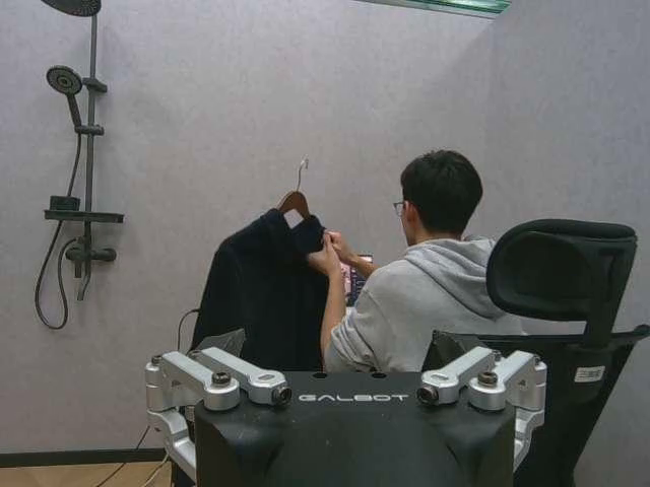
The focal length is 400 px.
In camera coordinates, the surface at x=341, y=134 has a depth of 1.87m.
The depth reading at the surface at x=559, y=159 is 1.49m.
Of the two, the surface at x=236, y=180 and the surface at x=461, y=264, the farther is the surface at x=236, y=180.
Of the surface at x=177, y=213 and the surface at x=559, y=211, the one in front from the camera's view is the surface at x=559, y=211.
